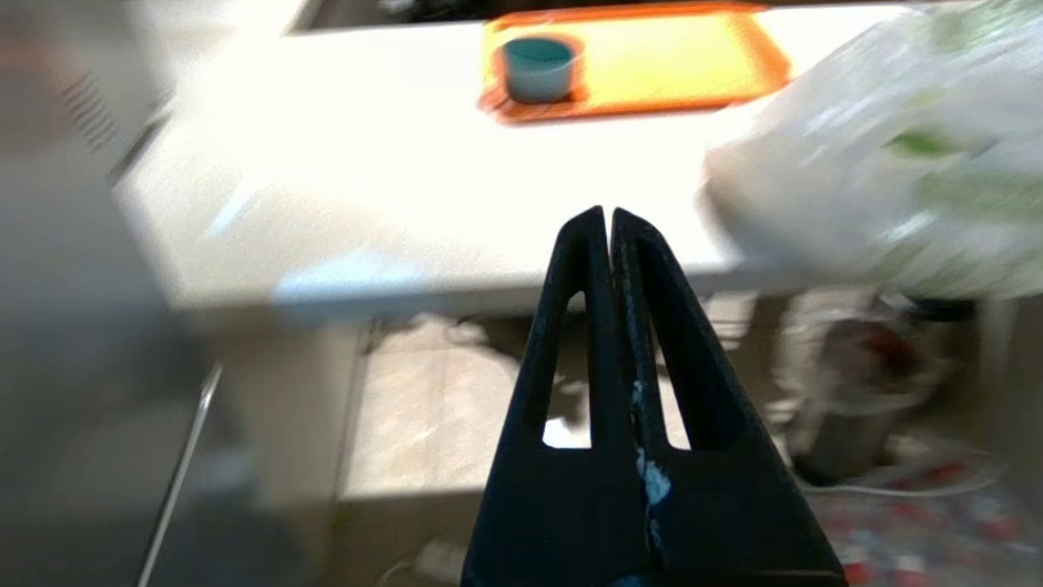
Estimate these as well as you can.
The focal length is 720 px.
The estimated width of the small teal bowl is 8.5 cm.
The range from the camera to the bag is 57.3 cm.
